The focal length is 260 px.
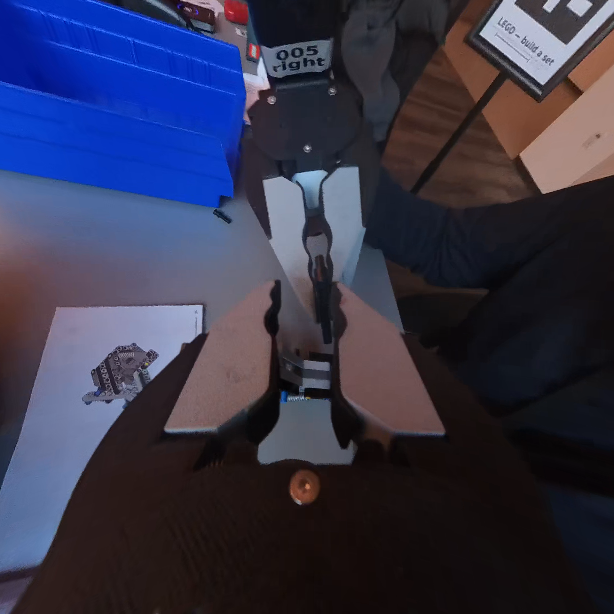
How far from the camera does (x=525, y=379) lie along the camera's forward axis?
25.9 centimetres

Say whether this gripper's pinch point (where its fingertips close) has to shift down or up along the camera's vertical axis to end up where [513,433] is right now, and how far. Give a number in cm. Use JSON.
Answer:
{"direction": "down", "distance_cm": 14.4}

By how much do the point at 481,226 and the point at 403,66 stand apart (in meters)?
0.86

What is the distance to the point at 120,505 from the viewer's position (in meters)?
0.05

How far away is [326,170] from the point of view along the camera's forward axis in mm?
181

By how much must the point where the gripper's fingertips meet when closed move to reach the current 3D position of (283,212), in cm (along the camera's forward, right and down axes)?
(1.9, -1.6, -4.8)

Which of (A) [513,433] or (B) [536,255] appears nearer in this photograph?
(A) [513,433]

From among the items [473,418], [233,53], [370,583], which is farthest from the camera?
[233,53]

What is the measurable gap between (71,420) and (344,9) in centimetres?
116.8

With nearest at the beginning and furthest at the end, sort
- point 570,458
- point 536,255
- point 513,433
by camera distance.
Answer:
point 570,458 < point 513,433 < point 536,255

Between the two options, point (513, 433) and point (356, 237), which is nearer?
point (356, 237)

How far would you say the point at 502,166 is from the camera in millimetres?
2459

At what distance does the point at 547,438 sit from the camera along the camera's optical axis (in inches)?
9.39

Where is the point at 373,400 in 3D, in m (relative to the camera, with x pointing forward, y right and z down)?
(0.071, 0.018, 0.026)

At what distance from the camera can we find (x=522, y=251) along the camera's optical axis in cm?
29.6

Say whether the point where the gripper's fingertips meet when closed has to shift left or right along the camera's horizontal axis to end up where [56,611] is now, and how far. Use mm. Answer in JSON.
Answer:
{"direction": "left", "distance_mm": 36}

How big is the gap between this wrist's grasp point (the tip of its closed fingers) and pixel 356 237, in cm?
4.7

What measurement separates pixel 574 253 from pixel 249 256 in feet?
1.11

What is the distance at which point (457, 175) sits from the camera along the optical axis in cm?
215.4

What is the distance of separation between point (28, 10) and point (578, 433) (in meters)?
0.73

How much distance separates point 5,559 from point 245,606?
25.7 centimetres

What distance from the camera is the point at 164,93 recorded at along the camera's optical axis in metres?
0.38

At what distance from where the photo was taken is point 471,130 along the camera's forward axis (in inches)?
102.63

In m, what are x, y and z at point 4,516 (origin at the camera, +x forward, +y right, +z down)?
(0.176, -0.206, 0.143)

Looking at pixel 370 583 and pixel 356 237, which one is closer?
pixel 370 583

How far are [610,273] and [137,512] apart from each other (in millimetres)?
346

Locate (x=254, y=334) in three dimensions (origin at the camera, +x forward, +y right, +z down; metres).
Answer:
(0.094, -0.019, 0.010)
